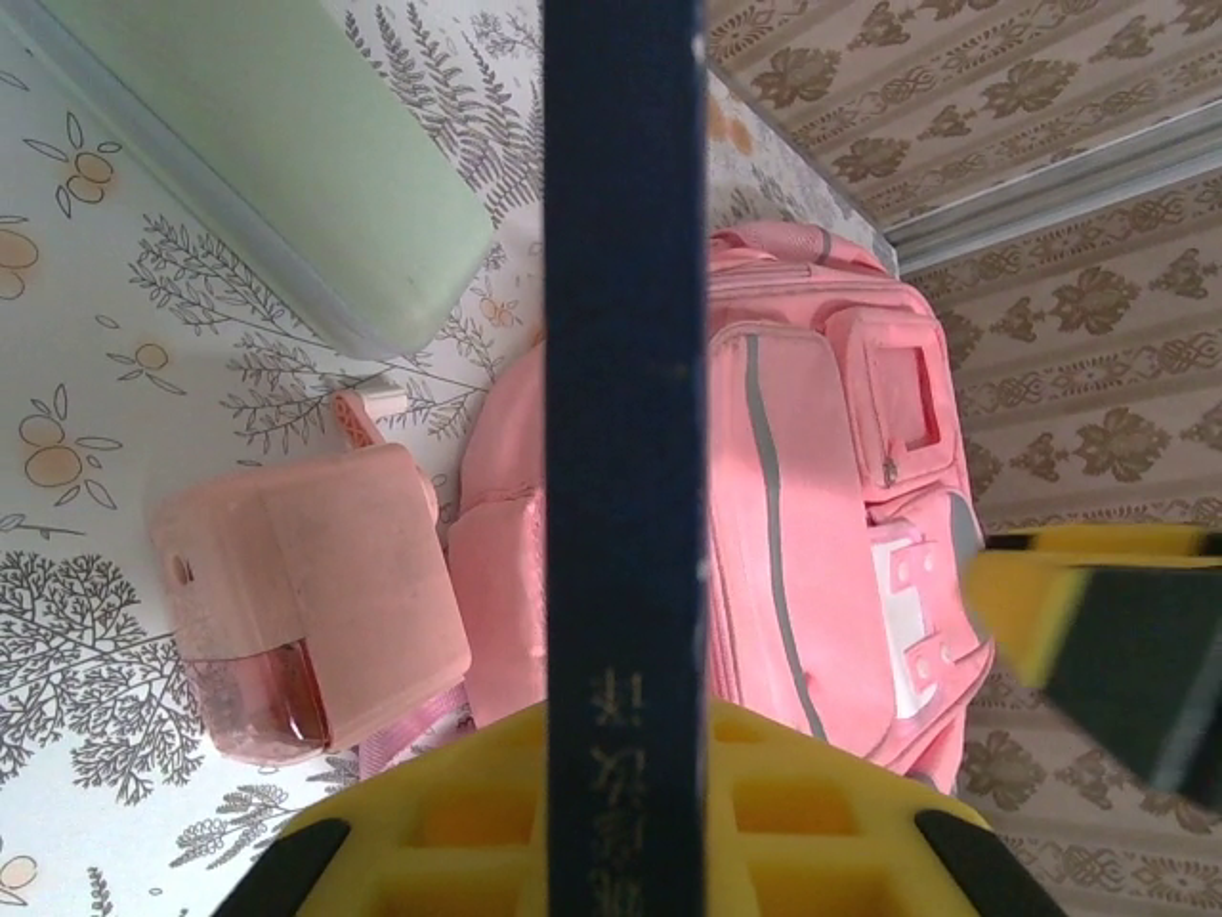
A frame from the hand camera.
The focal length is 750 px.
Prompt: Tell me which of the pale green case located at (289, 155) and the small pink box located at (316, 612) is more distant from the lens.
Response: The pale green case

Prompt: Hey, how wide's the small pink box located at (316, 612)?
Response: About 2.9 inches

